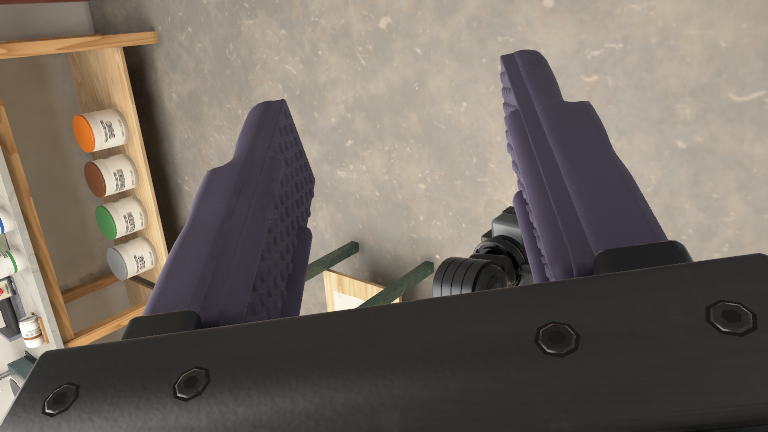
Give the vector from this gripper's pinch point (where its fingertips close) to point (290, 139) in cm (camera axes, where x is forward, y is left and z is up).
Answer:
(-0.7, 2.9, -0.6)

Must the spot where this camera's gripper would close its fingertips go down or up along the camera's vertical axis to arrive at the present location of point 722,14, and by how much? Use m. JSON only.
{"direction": "up", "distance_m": 0.481}

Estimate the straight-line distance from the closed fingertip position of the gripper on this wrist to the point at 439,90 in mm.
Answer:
1876

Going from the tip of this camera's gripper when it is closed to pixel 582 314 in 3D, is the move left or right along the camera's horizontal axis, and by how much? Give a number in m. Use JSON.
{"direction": "right", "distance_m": 0.018}

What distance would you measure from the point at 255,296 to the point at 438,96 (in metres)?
1.938

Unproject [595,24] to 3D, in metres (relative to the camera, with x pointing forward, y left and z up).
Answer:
(1.582, -0.605, 0.547)

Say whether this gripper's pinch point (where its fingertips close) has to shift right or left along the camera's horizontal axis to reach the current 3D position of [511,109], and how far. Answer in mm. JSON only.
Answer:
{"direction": "right", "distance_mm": 24}

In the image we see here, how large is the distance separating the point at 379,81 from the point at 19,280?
6.862 feet

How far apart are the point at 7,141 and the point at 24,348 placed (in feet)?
4.325

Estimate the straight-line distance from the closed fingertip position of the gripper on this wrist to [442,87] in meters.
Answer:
1.868

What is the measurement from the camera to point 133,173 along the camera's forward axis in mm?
3046

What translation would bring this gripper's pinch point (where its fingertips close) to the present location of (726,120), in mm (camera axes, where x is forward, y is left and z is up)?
(1309, -899, 226)

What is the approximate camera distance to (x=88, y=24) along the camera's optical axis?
10.721 feet

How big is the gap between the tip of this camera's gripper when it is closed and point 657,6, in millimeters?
1599

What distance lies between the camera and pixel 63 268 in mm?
3399

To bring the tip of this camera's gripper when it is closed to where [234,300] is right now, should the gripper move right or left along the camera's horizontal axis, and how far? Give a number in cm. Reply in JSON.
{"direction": "left", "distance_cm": 2.9}

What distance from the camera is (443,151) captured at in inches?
80.42

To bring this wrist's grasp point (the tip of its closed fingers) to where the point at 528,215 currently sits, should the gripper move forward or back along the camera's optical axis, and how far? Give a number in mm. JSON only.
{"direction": "back", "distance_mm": 27}

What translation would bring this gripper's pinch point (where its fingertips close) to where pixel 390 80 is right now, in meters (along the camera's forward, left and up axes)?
(1.936, -0.020, 0.485)

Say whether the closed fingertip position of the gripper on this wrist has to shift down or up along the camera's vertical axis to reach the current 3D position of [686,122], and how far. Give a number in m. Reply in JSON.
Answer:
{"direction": "up", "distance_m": 0.231}
